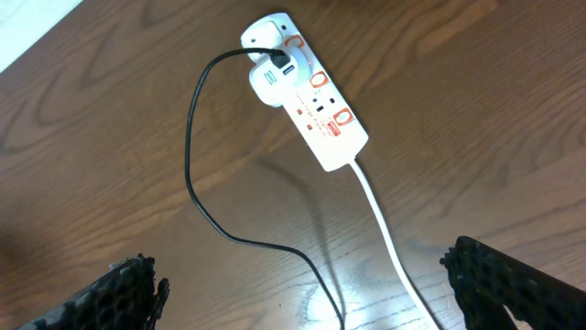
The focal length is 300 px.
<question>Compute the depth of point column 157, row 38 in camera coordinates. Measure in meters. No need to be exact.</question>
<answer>Close to 0.42m.</answer>
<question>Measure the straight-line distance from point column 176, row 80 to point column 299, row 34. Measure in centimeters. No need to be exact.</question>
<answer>About 19cm apart.</answer>
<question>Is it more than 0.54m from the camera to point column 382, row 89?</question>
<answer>no</answer>
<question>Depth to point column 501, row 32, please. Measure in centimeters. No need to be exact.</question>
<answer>34cm.</answer>
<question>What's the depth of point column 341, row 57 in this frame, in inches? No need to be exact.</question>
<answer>Approximately 15in.</answer>
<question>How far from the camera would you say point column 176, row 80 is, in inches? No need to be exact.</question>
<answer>The camera is 17in from point column 176, row 80.</answer>
